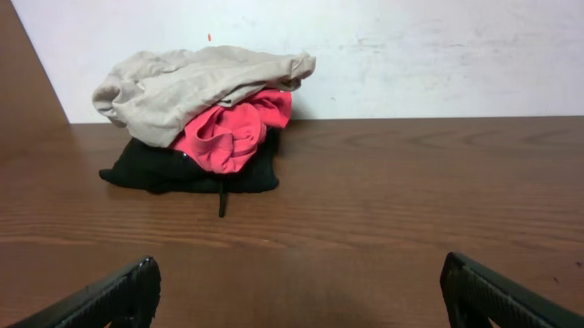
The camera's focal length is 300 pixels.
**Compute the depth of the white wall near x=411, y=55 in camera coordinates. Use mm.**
545 millimeters

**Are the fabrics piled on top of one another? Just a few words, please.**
Yes, they're stacked.

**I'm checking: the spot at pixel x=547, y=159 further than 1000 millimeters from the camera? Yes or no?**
no

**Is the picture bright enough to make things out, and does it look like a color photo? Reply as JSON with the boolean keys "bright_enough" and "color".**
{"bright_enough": true, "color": true}

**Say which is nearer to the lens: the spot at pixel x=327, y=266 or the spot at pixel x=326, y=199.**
the spot at pixel x=327, y=266

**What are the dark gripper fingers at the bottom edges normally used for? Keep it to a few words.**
Grasping and picking up objects

